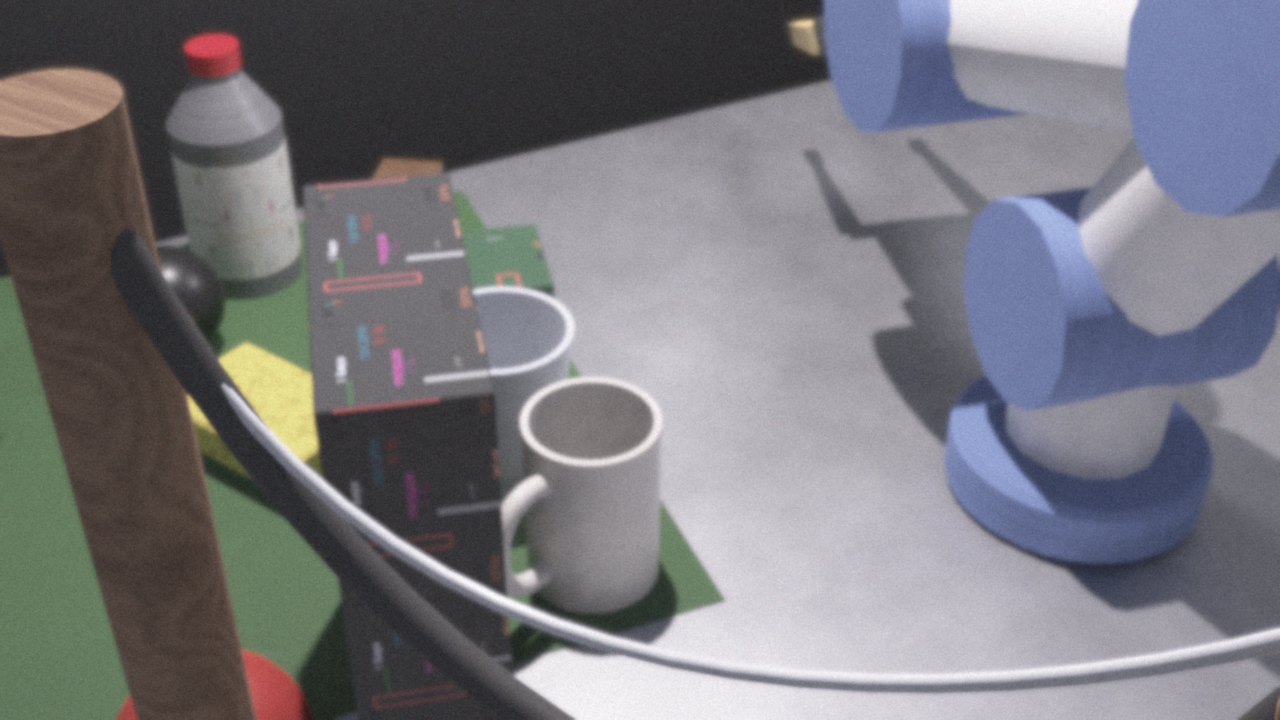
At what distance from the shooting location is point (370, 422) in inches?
19.42

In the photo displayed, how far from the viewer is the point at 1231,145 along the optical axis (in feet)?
1.75

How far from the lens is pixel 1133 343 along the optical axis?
682 millimetres

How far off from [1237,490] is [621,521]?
13.68 inches

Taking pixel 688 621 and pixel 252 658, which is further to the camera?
pixel 688 621

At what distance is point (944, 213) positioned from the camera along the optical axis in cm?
103.3

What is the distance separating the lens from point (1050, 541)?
74.3 centimetres

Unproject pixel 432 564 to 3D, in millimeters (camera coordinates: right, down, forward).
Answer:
(-41, 40, 290)

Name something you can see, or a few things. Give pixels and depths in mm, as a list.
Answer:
- mug [588,501]: 675 mm

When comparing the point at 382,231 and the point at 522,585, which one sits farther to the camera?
the point at 522,585

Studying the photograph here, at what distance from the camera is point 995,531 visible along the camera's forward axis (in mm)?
762

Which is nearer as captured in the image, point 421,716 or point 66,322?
point 66,322

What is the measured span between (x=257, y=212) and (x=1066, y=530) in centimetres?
50.7

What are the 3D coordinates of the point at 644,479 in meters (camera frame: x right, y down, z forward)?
(0.002, 0.055, 0.683)

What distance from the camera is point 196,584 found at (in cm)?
33.8

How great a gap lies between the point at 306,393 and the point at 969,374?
38.4 cm

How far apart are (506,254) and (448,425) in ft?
1.43

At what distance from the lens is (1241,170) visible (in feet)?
1.74
